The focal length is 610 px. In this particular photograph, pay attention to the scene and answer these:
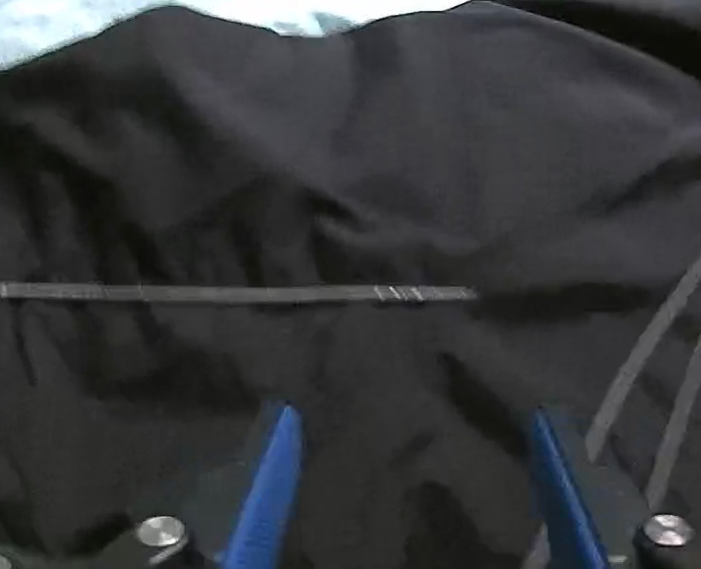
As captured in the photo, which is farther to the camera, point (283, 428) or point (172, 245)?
point (172, 245)

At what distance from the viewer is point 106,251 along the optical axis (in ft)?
0.642

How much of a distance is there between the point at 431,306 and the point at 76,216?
12.8 cm

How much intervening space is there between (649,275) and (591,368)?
0.128 ft

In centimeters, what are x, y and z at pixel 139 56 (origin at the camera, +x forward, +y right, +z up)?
(20.2, -7.9, 8.2)

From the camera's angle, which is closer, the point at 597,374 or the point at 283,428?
the point at 283,428

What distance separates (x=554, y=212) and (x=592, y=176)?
0.067ft

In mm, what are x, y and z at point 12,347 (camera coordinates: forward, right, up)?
(199, -125, -24)

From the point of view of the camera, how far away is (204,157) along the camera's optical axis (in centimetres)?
19.0

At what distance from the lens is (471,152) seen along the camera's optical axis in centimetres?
20.1

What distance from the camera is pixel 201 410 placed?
0.180 meters

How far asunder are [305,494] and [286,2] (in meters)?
0.204

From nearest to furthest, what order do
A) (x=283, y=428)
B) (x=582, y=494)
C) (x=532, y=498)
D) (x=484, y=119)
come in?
(x=582, y=494), (x=283, y=428), (x=532, y=498), (x=484, y=119)

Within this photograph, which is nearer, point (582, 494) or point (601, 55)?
point (582, 494)

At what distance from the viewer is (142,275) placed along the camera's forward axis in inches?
7.55

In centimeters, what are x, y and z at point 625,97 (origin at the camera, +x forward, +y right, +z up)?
(20.3, 10.2, 7.0)

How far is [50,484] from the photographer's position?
6.98 inches

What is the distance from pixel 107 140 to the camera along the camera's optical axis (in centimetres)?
19.7

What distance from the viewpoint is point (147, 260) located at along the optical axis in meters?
0.192

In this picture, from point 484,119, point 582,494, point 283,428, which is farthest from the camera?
point 484,119

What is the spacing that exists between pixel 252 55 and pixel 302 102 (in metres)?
0.028

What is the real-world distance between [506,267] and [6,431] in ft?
0.600

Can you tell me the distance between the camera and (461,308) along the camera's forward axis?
0.184 metres
